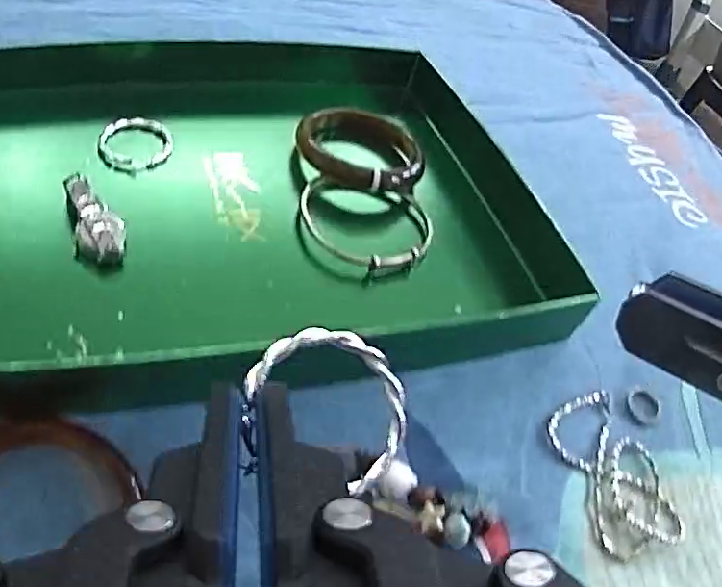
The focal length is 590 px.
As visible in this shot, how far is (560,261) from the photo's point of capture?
0.962ft

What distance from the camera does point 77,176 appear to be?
247 mm

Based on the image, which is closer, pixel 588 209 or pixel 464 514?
pixel 464 514

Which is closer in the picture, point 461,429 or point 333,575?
point 333,575

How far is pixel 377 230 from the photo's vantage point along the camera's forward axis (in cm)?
30.4

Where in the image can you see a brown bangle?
(361, 158)

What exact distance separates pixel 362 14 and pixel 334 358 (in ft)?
1.29

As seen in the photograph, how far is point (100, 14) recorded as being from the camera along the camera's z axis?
0.39 m

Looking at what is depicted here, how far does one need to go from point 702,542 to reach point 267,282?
0.26m

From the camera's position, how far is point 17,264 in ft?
0.74

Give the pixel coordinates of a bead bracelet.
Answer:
(439, 510)

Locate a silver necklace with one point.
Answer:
[623,490]

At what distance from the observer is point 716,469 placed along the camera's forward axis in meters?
0.27

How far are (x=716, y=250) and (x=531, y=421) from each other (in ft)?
0.86

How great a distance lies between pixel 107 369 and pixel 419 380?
13.0cm

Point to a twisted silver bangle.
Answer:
[359,361]

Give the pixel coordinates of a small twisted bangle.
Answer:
(136, 145)

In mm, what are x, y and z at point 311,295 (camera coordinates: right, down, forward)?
(-22, 1, 264)

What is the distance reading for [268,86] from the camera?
359mm

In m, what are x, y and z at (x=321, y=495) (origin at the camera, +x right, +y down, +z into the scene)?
(-0.005, 0.031, 0.088)

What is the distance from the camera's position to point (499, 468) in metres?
0.24

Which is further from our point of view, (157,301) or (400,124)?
(400,124)

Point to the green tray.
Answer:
(27,356)
